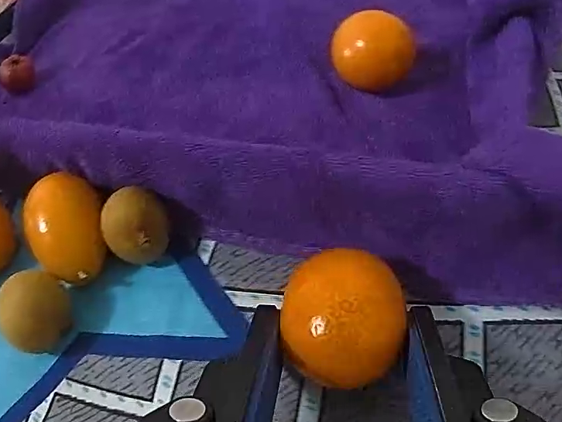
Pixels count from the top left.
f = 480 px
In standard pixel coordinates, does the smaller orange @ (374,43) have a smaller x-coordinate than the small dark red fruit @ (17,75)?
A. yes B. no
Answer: B.
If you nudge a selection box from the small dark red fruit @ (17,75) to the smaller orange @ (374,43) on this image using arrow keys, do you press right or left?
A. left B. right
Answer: B.
